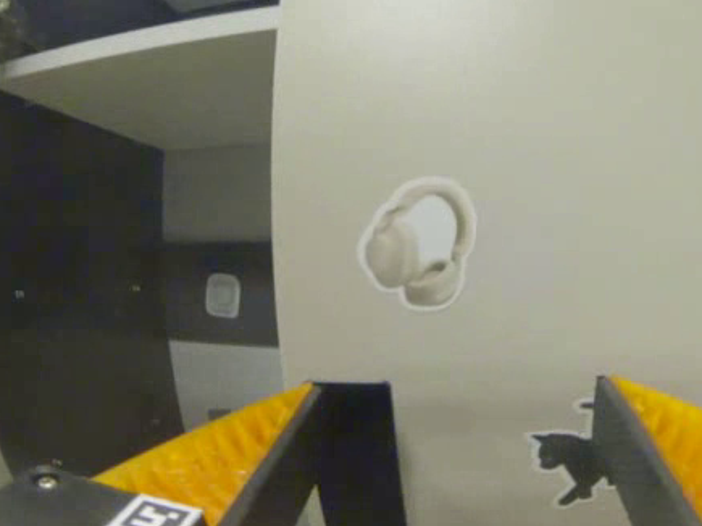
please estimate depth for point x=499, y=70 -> 19.3 centimetres
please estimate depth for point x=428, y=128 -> 20.1 centimetres
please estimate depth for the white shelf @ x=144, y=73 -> 34.6 centimetres
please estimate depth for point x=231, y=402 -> 59.1 centimetres
